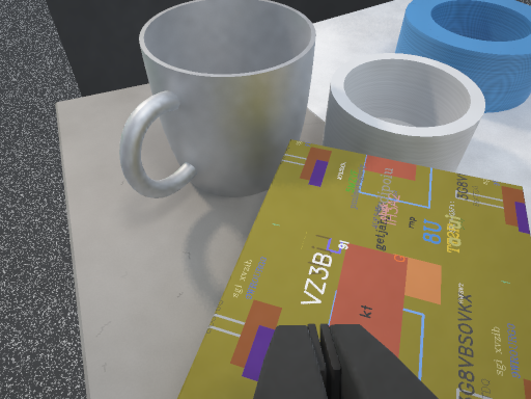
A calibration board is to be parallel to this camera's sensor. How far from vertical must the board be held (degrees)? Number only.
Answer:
47
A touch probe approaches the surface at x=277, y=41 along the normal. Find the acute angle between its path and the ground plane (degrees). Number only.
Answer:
1
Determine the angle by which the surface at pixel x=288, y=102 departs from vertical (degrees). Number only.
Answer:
1
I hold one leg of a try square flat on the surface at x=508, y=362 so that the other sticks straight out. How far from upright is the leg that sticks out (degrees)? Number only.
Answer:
0
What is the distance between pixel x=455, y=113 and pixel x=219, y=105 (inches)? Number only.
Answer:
6
